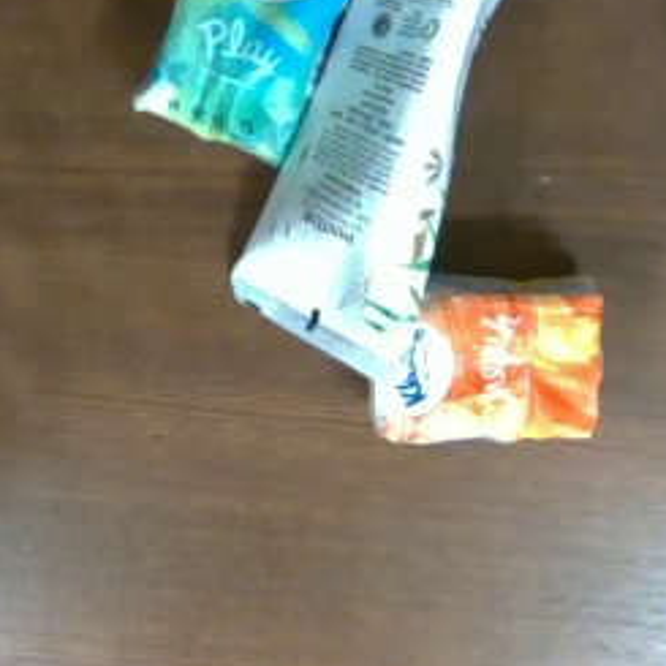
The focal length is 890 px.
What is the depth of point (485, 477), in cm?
32.5
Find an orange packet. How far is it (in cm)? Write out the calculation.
Position in the image: (496, 379)
Edge pixels: (403, 360), (602, 360)
Apparent size = 602 − 403 = 199 px
Actual size ≈ 6.5 cm
Distance = focal length × actual size / apparent size = 890 × 6.5 / 199 = 29.1 cm
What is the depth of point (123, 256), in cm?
31.9
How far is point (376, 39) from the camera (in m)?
0.269
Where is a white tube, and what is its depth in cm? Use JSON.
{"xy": [333, 267], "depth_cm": 28.0}
